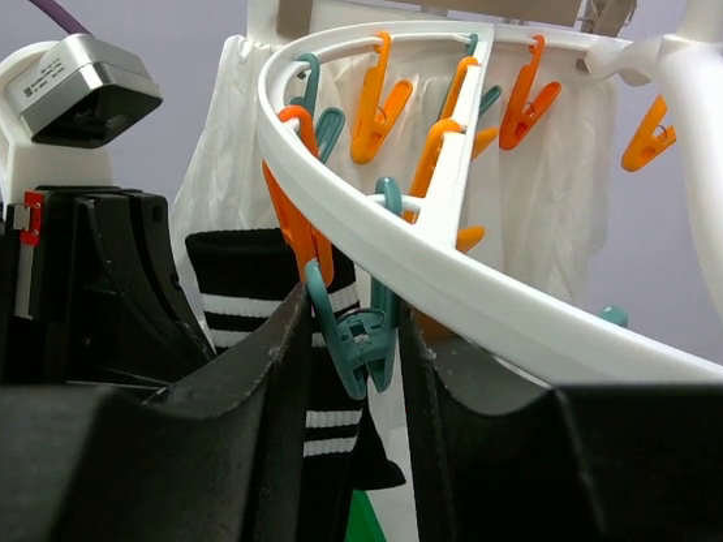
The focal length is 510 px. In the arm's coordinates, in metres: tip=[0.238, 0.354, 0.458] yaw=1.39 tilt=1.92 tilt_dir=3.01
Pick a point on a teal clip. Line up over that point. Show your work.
Teal clip: pixel (358, 339)
Where the gripper would land: (354, 301)
Error right in the picture ≈ 0.002 m
Error up in the picture ≈ -0.006 m
Picture right, in the arm's axes = (cos(yaw), sin(yaw)) = (cos(1.39), sin(1.39)) = (0.180, 0.984)
Picture up, in the arm's axes = (-sin(yaw), cos(yaw)) = (-0.984, 0.180)
Move = error right × picture right + error up × picture up = 0.002 × (0.180, 0.984) + (-0.006) × (-0.984, 0.180) = (0.006, 0.001) m
New position = tip + move = (0.238, 0.354) + (0.006, 0.001) = (0.244, 0.355) m
Distance to move = √(0.006² + 0.001²) = 0.006 m
Already lined up (within 0.02 m)? 0.006 < 0.02, so yes
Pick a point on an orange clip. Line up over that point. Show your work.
Orange clip: pixel (373, 119)
Where the gripper would land: (354, 301)
Error right in the picture ≈ 0.010 m
Error up in the picture ≈ 0.183 m
Picture right, in the arm's axes = (cos(yaw), sin(yaw)) = (cos(1.39), sin(1.39)) = (0.180, 0.984)
Picture up, in the arm's axes = (-sin(yaw), cos(yaw)) = (-0.984, 0.180)
Move = error right × picture right + error up × picture up = 0.010 × (0.180, 0.984) + 0.183 × (-0.984, 0.180) = (-0.178, 0.043) m
New position = tip + move = (0.238, 0.354) + (-0.178, 0.043) = (0.060, 0.397) m
Distance to move = √((-0.178)² + 0.043²) = 0.183 m
Already lined up (within 0.02 m)? 0.183 ≥ 0.02, so no
